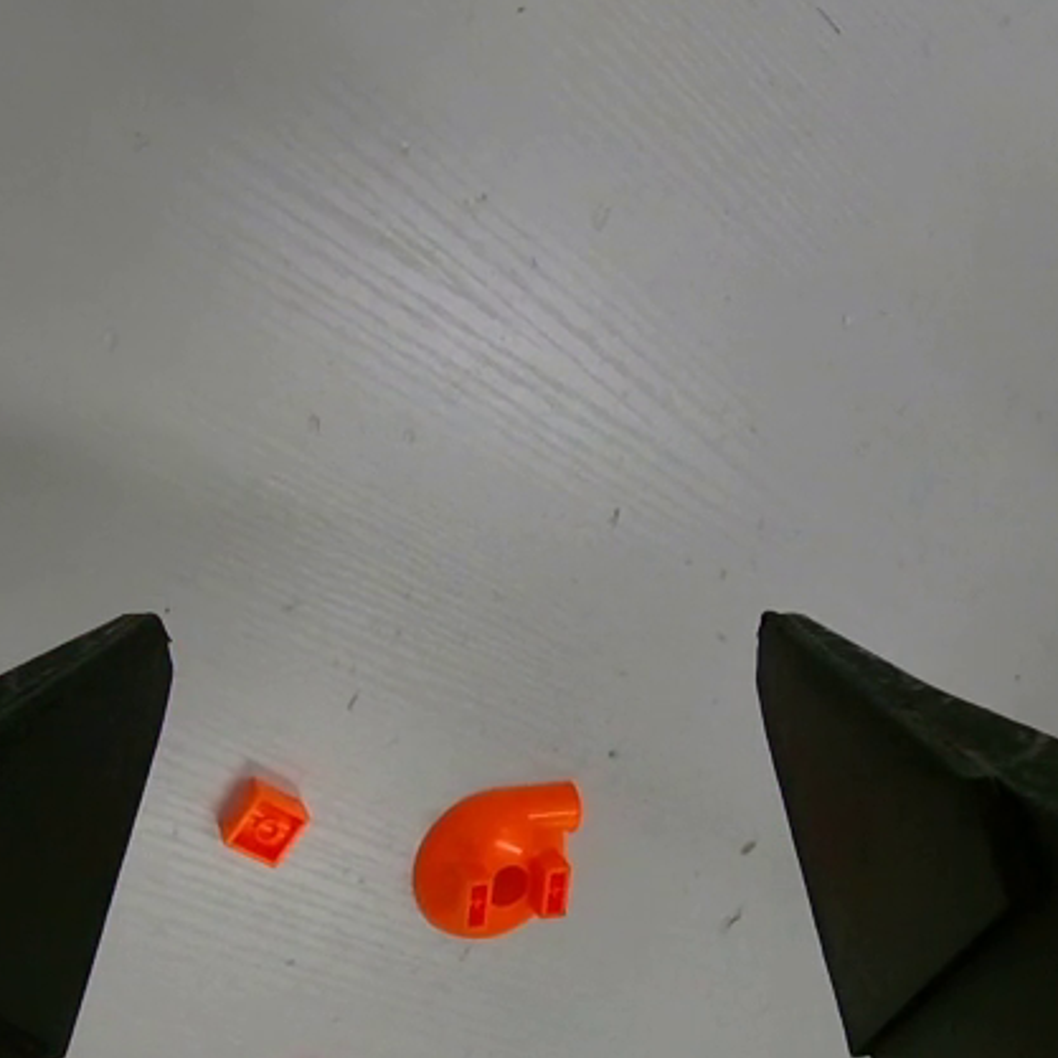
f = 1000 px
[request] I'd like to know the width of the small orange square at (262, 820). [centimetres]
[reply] about 1.9 cm
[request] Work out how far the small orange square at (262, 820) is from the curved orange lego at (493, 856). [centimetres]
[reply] about 6.6 cm
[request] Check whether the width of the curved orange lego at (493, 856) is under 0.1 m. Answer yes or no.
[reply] yes
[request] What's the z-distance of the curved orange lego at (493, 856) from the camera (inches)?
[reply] about 10.8 in
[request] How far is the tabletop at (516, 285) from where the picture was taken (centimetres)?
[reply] about 25.0 cm
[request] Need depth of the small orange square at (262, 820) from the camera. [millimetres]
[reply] about 247 mm
